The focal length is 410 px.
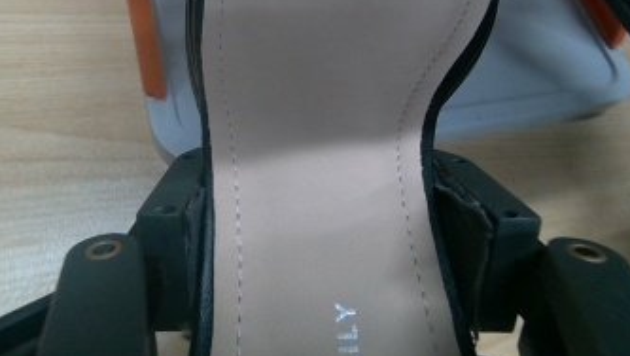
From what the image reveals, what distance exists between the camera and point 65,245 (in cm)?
12.8

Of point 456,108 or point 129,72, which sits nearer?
point 129,72

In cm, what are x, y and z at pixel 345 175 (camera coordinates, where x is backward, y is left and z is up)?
(-8.6, -0.6, 0.1)

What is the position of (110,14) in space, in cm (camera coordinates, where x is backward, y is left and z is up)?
(-16.3, 8.3, 6.7)

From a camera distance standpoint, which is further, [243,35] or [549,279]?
[243,35]

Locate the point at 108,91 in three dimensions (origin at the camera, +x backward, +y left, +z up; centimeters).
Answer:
(-15.0, 7.8, 3.3)

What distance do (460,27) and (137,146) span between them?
112mm

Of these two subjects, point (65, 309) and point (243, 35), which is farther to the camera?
point (243, 35)

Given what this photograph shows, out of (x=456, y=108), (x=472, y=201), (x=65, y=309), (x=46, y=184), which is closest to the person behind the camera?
(x=65, y=309)

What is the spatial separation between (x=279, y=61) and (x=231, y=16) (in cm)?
1.5

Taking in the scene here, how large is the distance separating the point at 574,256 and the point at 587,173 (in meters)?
0.16

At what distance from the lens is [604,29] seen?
0.23m

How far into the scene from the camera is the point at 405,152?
88 millimetres

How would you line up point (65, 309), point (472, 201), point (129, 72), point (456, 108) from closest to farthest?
point (65, 309), point (472, 201), point (129, 72), point (456, 108)

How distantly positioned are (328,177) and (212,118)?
0.03 m

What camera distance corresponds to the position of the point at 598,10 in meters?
0.23

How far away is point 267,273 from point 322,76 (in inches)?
1.72

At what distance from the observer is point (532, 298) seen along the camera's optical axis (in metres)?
0.07

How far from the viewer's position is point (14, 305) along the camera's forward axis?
4.62 inches

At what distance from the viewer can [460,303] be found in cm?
8.0

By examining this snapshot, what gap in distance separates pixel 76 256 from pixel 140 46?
89 mm

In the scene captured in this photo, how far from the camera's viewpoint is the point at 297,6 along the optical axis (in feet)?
0.30

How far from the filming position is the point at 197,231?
8.0cm
